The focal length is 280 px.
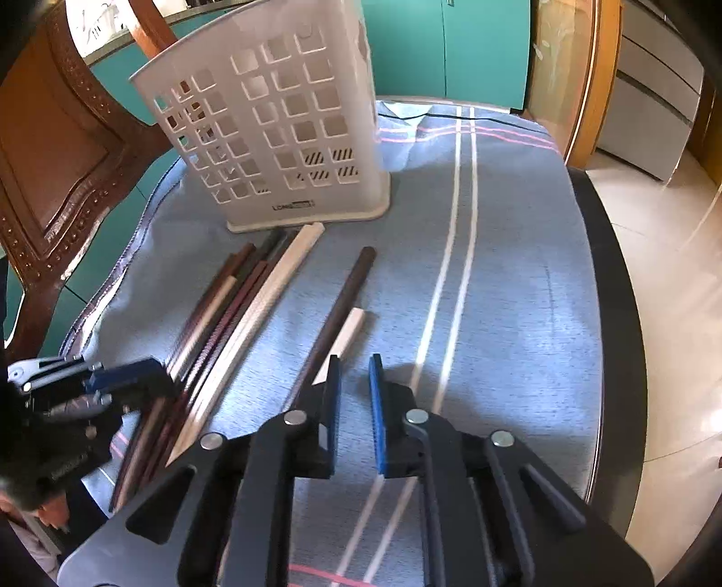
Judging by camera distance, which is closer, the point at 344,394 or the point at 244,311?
the point at 344,394

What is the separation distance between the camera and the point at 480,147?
192 millimetres

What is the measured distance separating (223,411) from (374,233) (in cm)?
14.4

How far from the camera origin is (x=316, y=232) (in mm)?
185

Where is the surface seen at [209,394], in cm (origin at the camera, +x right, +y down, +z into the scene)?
(-8.6, 5.9, 13.8)

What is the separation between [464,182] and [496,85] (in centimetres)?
141.2

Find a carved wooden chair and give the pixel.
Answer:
(59, 148)

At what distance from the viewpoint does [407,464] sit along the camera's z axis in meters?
0.07

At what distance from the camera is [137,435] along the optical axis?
0.12 meters

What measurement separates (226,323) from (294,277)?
5.3cm

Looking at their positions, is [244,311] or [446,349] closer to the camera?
[446,349]

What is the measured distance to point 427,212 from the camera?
176 mm

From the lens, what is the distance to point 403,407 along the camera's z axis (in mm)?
88

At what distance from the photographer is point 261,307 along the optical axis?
0.16 meters

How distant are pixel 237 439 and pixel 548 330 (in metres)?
0.14

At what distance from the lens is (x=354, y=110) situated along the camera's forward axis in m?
0.12

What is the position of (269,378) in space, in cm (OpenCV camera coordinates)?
(-4.7, 4.6, 14.0)
